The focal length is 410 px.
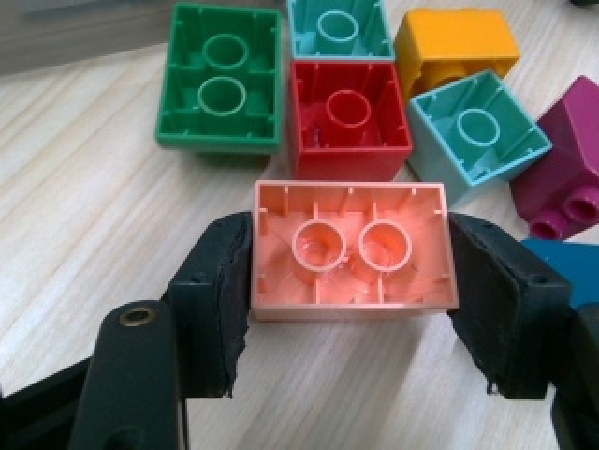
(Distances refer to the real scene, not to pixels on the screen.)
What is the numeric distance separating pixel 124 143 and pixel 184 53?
0.112 ft

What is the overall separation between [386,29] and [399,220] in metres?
0.070

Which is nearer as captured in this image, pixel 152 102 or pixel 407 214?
pixel 407 214

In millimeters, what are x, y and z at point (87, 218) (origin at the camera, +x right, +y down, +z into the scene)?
(-62, -2, 121)

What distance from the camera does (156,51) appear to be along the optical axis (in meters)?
0.146

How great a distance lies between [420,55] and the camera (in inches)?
4.56

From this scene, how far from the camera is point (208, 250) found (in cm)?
7.8

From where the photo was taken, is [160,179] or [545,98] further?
[545,98]

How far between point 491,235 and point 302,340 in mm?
58

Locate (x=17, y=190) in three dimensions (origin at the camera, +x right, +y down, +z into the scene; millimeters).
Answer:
(-83, -10, 122)

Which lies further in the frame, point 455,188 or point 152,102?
point 152,102

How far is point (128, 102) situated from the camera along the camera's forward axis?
0.449ft

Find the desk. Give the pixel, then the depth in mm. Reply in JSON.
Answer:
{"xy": [58, 216], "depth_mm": 120}

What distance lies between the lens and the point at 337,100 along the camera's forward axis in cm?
11.9

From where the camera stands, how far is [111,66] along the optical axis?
0.142 m

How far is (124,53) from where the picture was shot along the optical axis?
14.4 cm

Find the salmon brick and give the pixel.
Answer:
(350, 246)

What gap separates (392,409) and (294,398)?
0.087ft

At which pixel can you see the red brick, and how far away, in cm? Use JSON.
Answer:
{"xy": [349, 117], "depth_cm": 12.3}

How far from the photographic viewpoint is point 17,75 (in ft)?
0.449
